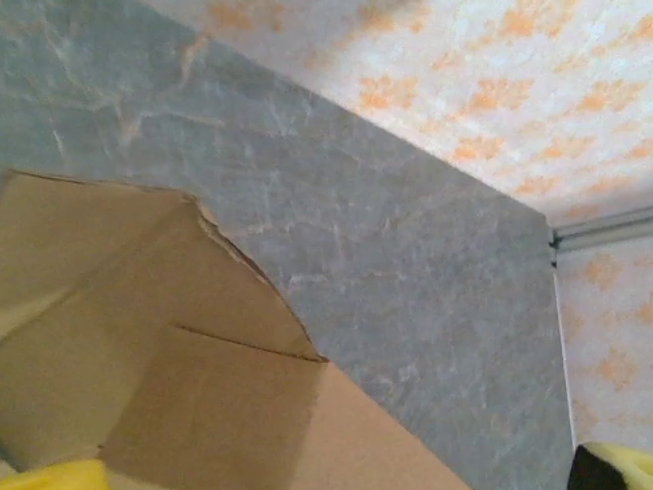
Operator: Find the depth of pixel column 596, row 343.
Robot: Depth: 74 centimetres.
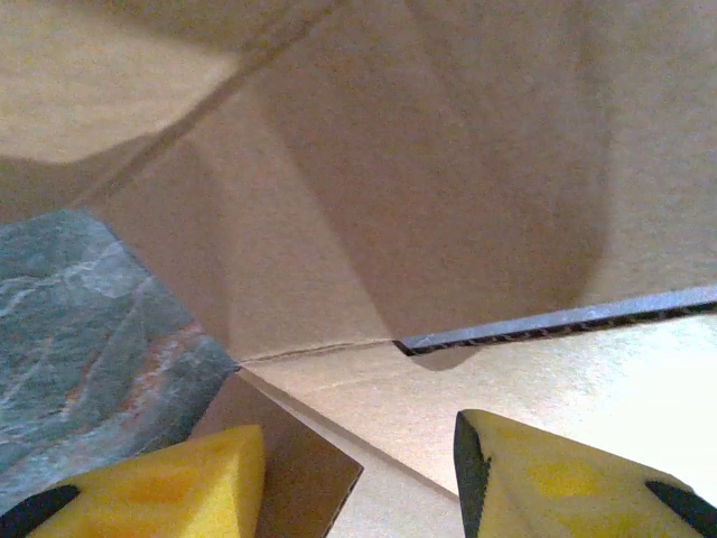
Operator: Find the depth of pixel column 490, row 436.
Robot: Depth: 8 centimetres.
